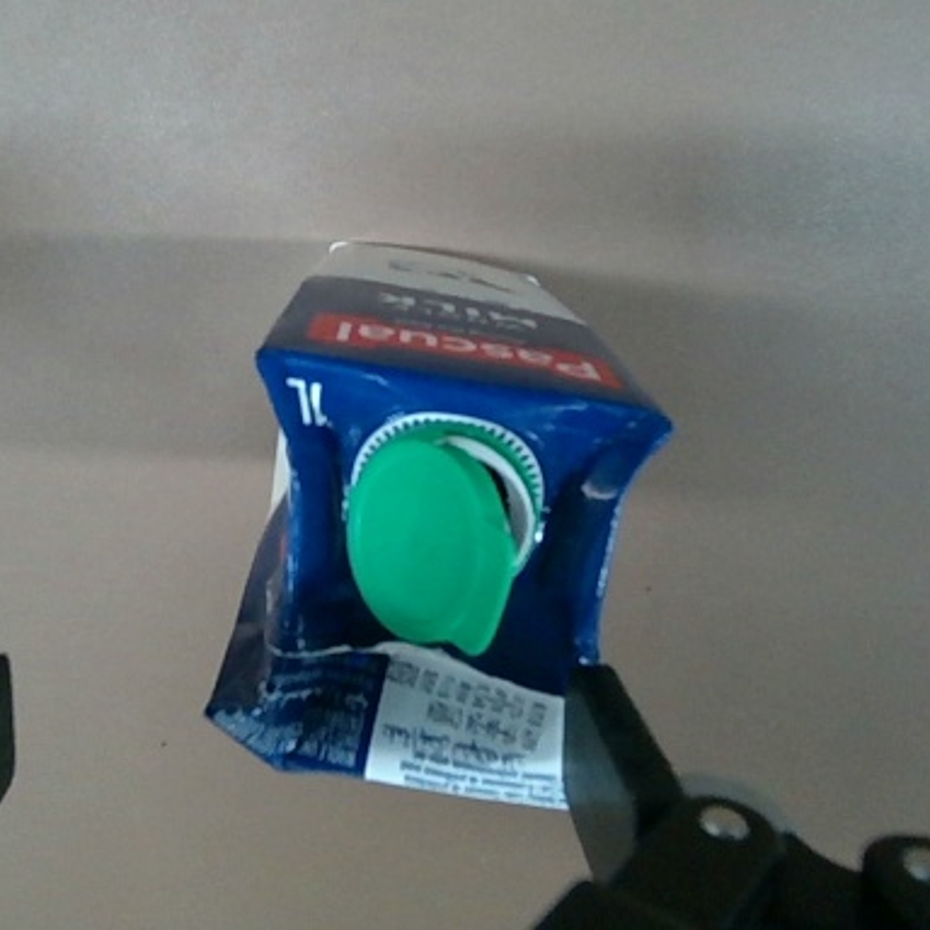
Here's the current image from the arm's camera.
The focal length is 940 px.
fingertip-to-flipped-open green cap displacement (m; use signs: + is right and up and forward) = [+0.023, +0.036, -0.021]
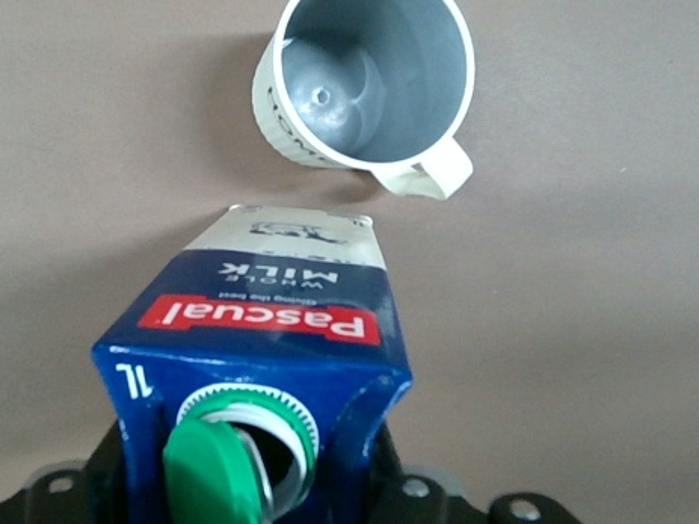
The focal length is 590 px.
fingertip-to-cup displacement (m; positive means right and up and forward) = [+0.051, +0.135, +0.169]
